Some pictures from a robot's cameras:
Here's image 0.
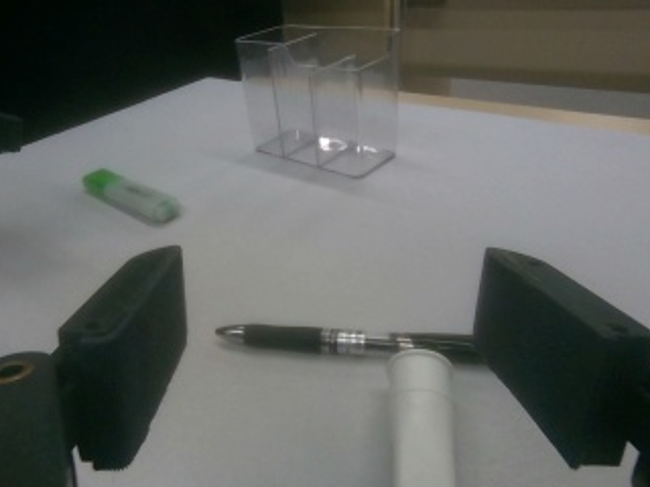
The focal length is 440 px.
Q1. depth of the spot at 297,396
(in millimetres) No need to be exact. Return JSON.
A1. {"result_mm": 196}

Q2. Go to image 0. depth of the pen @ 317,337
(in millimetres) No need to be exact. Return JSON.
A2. {"result_mm": 214}

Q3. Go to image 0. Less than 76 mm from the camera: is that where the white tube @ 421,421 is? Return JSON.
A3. {"result": false}

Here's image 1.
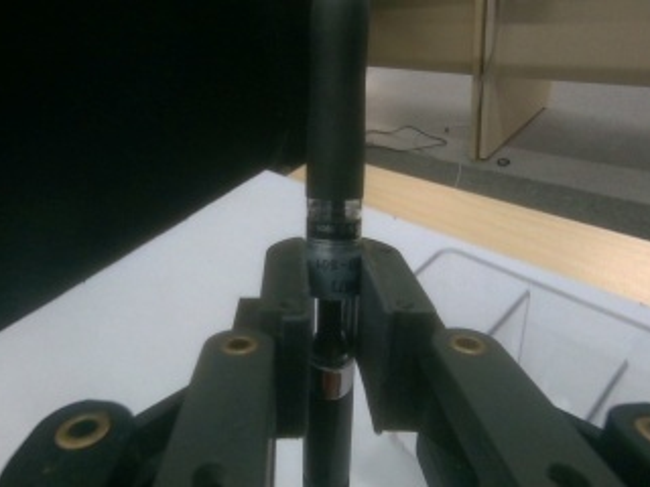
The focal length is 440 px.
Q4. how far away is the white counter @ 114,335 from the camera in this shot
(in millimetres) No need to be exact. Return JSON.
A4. {"result_mm": 357}

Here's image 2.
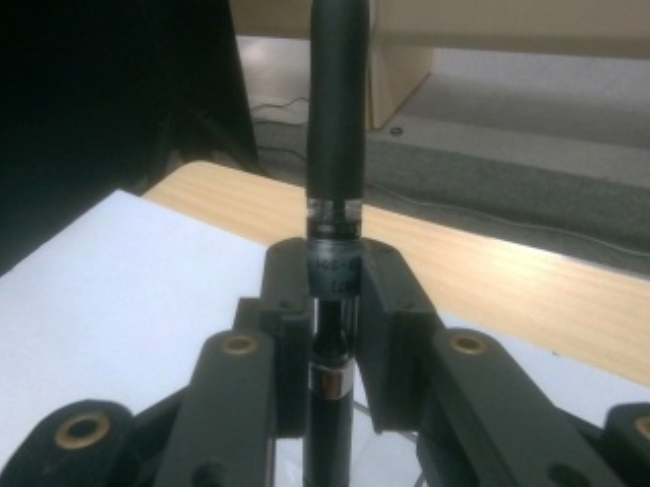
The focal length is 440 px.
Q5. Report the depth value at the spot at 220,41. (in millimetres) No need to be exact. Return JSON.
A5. {"result_mm": 1263}

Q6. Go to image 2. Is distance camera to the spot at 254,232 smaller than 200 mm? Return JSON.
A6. {"result": false}

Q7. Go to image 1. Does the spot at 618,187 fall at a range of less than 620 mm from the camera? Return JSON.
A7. {"result": false}

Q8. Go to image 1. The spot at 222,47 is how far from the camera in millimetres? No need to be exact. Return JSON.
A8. {"result_mm": 1049}

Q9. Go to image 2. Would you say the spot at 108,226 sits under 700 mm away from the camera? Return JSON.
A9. {"result": true}

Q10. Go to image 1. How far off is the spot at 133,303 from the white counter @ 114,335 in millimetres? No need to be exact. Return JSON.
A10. {"result_mm": 38}

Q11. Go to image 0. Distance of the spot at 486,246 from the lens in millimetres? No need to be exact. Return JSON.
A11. {"result_mm": 278}

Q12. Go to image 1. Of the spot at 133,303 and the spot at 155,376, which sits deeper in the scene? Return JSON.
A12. {"result": "spot at 133,303"}

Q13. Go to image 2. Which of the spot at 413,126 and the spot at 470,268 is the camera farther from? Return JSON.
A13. {"result": "spot at 413,126"}

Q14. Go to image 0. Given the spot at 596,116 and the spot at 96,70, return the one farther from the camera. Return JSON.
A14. {"result": "spot at 96,70"}

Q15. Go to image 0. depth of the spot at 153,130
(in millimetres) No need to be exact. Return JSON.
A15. {"result_mm": 498}

